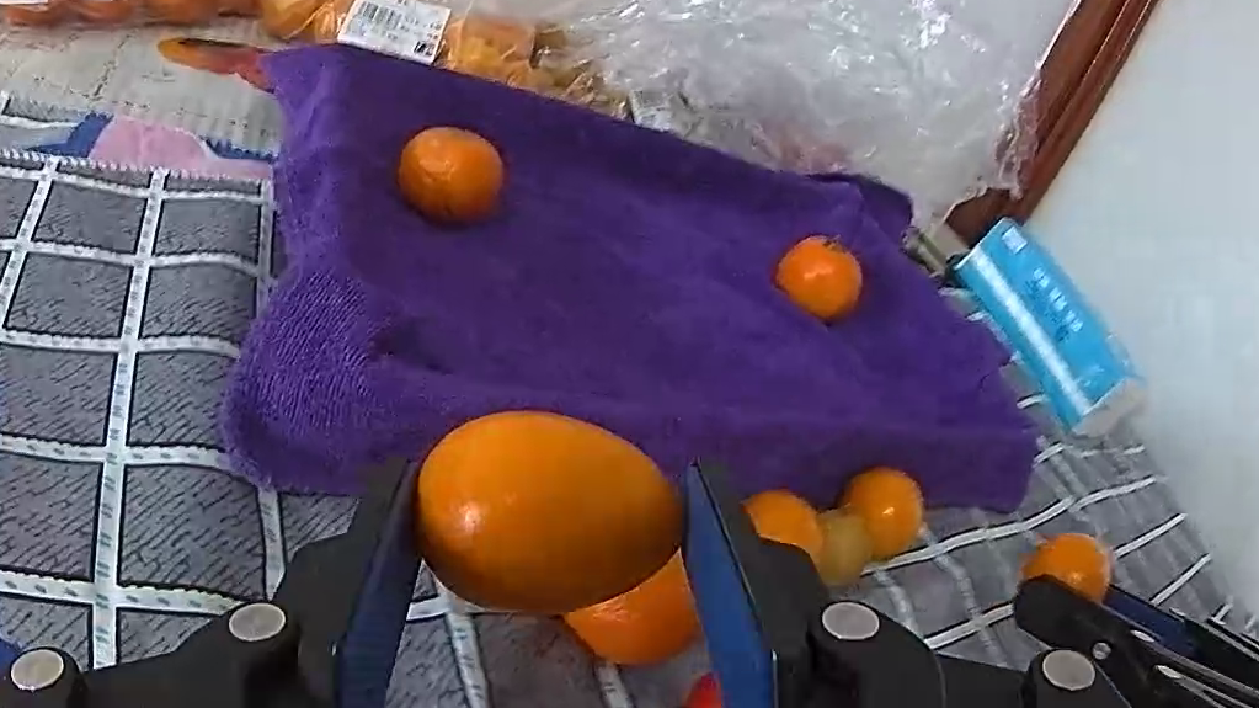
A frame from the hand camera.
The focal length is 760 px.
Judging by the image, which way, down or up, should the large oval orange located at column 533, row 510 go to reach the purple towel located at column 614, row 293?
[A] down [B] up
Answer:
[B]
If the fingers spread to 0.9 inches, is the large oval orange located at column 533, row 510 narrow enough for them?
[A] No [B] Yes
Answer:
[A]
From the camera's point of view, does the large oval orange located at column 533, row 510 need to move closer or farther to get to the purple towel located at column 614, row 293?
[A] closer [B] farther
Answer:
[B]
